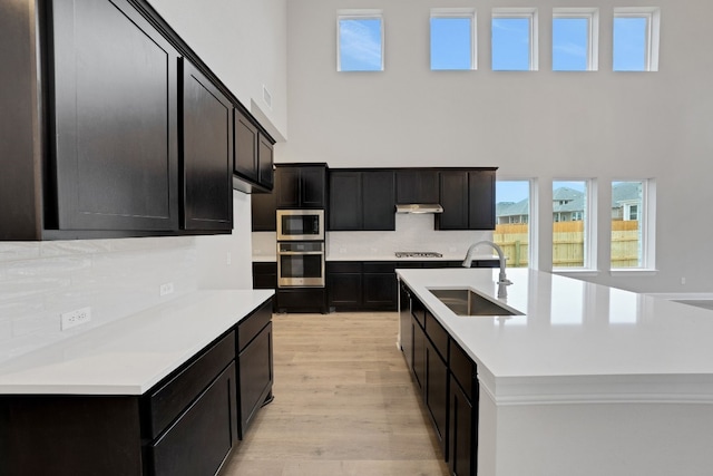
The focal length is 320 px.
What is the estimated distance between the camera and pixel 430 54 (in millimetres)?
5914

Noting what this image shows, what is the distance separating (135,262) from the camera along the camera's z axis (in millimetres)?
1918

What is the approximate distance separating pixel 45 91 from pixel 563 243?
23.2 feet

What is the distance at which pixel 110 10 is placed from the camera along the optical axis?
121 centimetres

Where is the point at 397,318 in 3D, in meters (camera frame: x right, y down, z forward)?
(0.63, 1.24, 4.98)

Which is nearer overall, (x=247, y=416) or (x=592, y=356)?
(x=592, y=356)

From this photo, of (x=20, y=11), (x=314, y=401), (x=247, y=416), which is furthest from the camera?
(x=314, y=401)

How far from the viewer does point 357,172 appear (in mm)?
5551

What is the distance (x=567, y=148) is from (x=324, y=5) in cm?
514

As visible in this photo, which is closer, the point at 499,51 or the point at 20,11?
the point at 20,11

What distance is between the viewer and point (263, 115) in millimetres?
4562

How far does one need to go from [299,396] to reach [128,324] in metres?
1.51

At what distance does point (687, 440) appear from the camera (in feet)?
3.60

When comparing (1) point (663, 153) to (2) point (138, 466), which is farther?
(1) point (663, 153)

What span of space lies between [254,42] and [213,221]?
3195mm

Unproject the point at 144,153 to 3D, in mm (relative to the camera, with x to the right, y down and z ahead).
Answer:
(-929, -371, 1414)

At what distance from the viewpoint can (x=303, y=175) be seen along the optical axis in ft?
17.2

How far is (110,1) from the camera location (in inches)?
47.5

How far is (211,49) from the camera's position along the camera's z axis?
9.61ft

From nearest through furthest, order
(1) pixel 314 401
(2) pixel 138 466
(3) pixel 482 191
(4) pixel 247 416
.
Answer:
(2) pixel 138 466, (4) pixel 247 416, (1) pixel 314 401, (3) pixel 482 191

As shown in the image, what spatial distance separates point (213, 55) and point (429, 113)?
4021 mm

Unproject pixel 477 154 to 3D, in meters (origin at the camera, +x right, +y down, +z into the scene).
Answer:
(2.22, -1.54, 5.94)

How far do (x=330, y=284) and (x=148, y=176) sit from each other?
4070 mm
